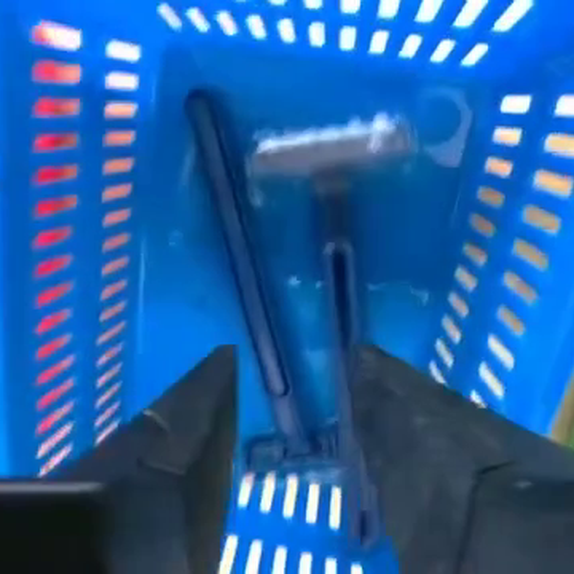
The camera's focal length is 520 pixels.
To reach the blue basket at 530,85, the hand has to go right.
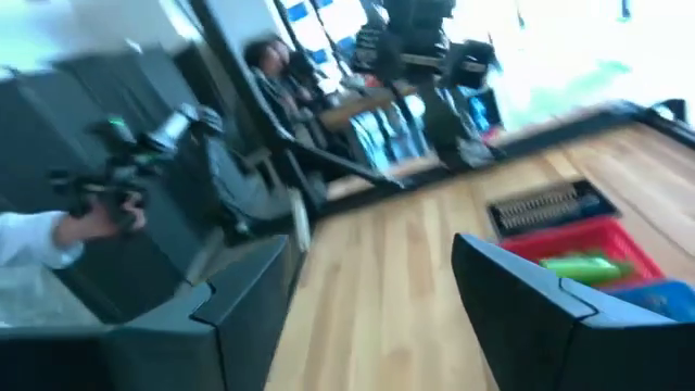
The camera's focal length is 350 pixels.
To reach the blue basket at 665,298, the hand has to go right.
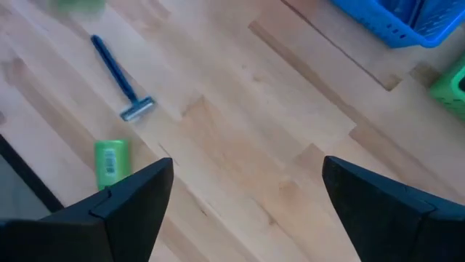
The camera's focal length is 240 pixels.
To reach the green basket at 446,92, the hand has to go right.
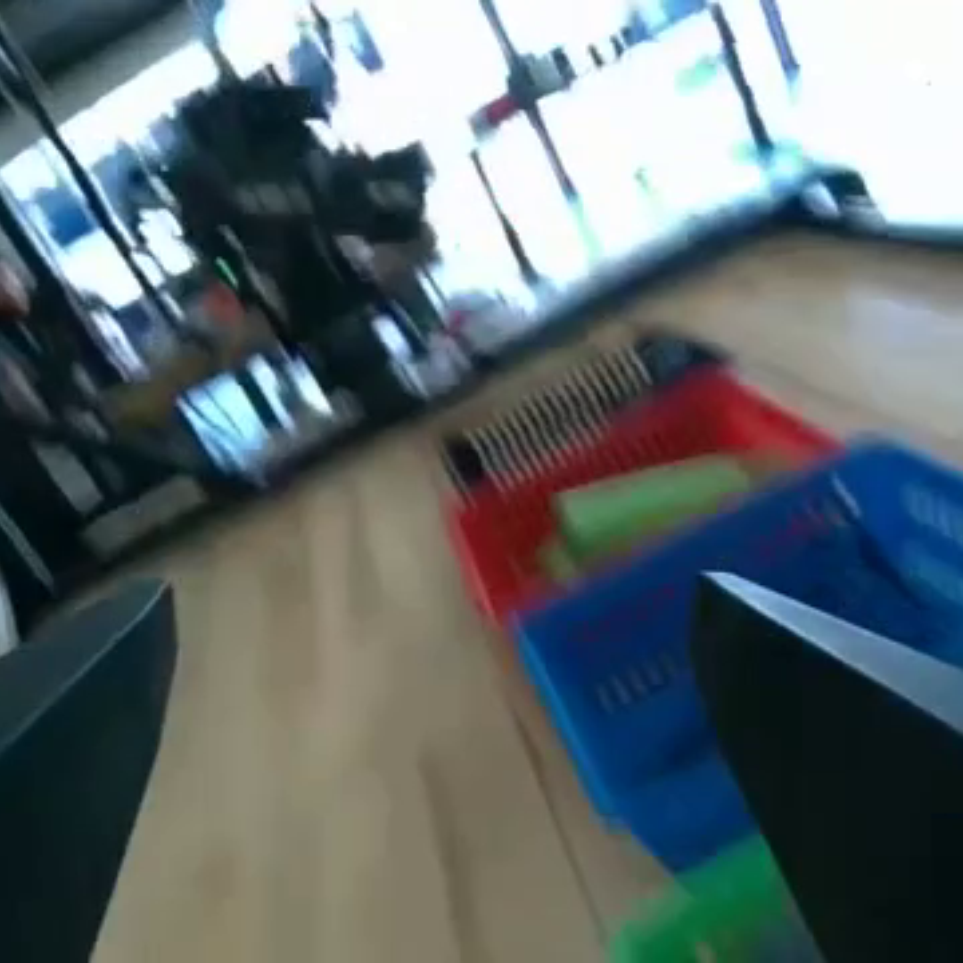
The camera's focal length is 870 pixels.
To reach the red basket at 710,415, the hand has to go right.
